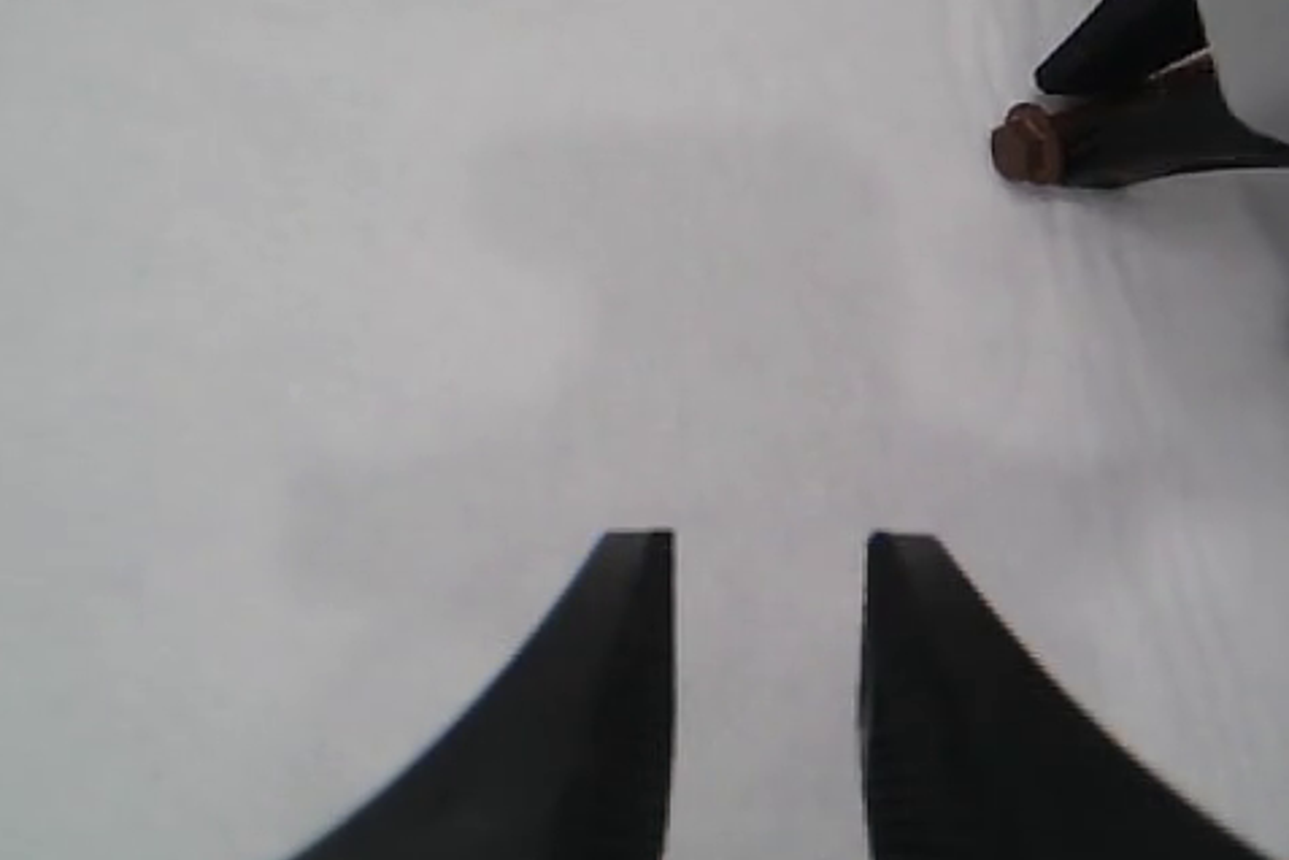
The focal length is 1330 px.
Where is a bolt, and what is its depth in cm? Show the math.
Location: (1025, 150)
Opposite edges: (1026, 104), (1026, 182)
Size in the image = 182 - 104 = 78 px
Physical size: about 1.9 cm
Depth = focal length * physical size / size in the image = 1330 * 1.9 / 78 = 32.4 cm
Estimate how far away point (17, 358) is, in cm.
29.4
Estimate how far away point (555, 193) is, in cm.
32.4
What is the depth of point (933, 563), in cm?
10.8
